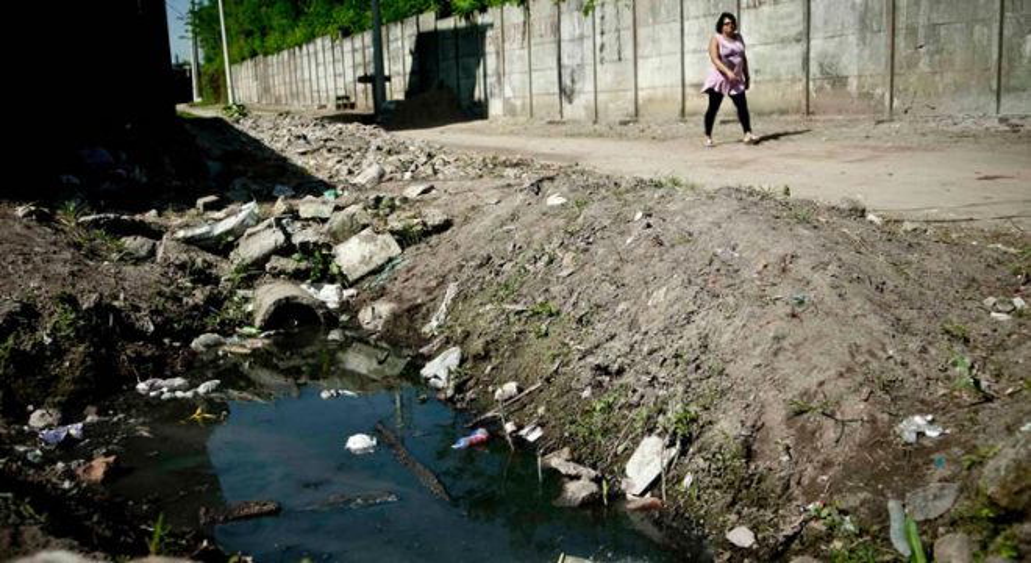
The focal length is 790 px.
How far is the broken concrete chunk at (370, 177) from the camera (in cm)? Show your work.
Edges: (358, 185), (381, 165)
Real span ≈ 27.9 cm
Apparent span = √((381 − 358)² + (185 − 165)²) = 30 px
Depth = focal length × real span / apparent span = 790 × 27.9 / 30 = 734.7 cm
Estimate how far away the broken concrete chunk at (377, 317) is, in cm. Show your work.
Edges: (358, 311), (398, 311)
Real span ≈ 23.8 cm
Apparent span = 398 − 358 = 40 px
Depth = focal length × real span / apparent span = 790 × 23.8 / 40 = 470.1 cm
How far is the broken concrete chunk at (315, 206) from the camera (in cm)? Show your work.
Edges: (295, 207), (334, 210)
Real span ≈ 29.4 cm
Apparent span = √((334 − 295)² + (210 − 207)²) = 39 px
Depth = focal length × real span / apparent span = 790 × 29.4 / 39 = 595.5 cm
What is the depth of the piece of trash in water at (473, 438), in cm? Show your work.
Edges: (451, 447), (489, 433)
Real span ≈ 16.6 cm
Apparent span = √((489 − 451)² + (447 − 433)²) = 40 px
Depth = focal length × real span / apparent span = 790 × 16.6 / 40 = 327.9 cm
